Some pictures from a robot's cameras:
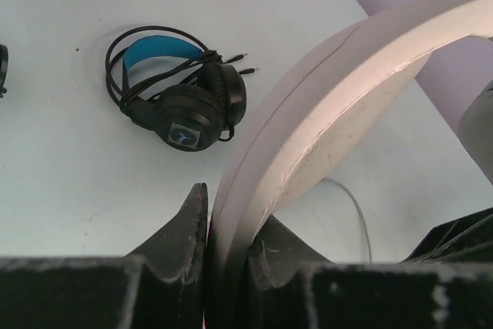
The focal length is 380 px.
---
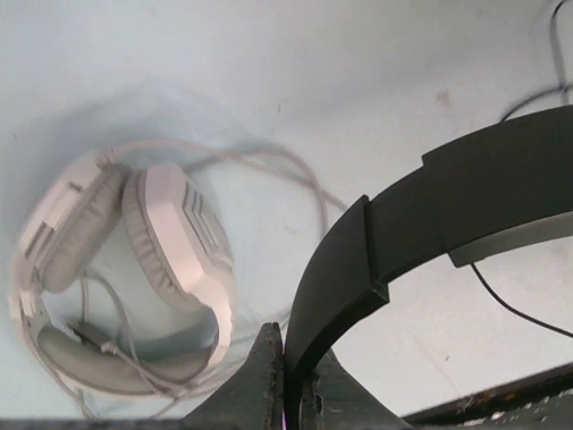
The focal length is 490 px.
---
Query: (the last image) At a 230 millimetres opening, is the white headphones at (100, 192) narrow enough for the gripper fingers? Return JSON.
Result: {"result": true}
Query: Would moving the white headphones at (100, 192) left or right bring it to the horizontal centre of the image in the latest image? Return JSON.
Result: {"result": "right"}
